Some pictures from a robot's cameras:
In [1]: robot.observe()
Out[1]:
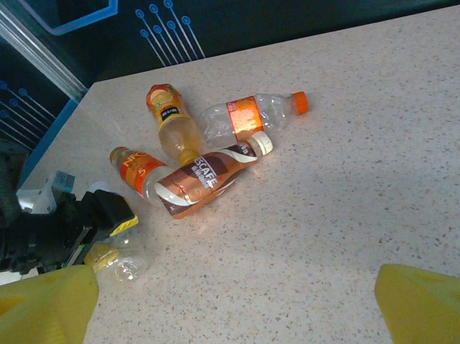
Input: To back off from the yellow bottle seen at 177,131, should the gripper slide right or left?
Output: Right
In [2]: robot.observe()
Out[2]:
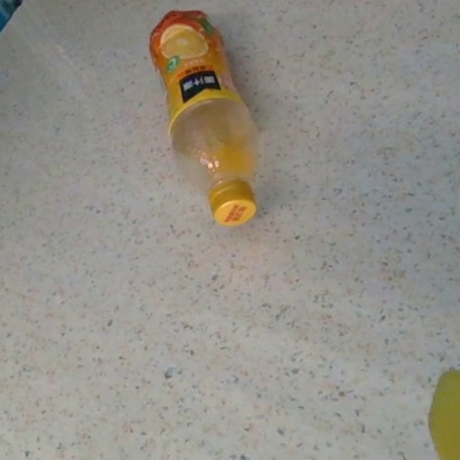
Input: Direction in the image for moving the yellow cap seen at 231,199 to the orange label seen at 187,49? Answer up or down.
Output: Up
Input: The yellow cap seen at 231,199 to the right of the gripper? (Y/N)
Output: Y
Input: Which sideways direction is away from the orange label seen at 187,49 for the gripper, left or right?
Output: Left
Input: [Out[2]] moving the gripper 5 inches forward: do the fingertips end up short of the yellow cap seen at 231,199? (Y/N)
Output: Y
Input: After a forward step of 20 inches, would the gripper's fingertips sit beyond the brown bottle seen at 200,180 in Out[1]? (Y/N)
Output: Y
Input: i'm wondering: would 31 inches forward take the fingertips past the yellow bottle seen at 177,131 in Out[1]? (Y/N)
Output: Y
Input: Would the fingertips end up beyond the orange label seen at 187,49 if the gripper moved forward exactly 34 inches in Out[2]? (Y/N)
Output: Y
